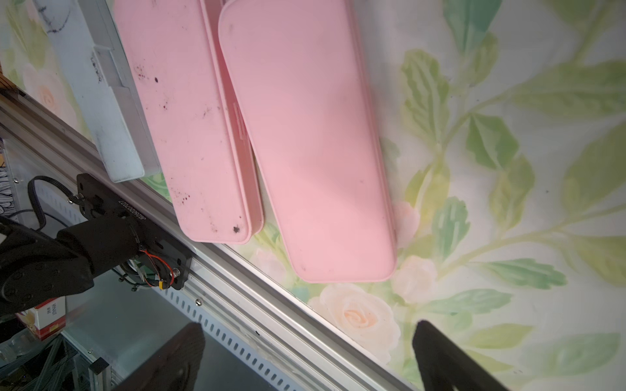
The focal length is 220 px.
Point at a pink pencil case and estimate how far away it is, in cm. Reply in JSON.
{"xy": [290, 42], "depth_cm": 13.3}
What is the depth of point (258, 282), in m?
0.263
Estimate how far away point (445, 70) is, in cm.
13.7
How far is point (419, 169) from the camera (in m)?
0.161
